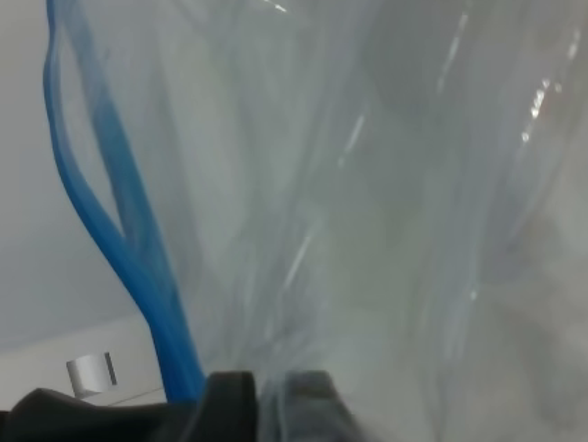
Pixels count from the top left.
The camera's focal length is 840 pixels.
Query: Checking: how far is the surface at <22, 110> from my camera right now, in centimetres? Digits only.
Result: 69.4
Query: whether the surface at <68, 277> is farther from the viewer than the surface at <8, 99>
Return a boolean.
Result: true
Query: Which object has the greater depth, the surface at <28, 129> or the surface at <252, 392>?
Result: surface at <28, 129>
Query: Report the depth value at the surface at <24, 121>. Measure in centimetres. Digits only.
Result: 69.9
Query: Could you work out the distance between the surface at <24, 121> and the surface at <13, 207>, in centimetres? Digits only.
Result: 8.2
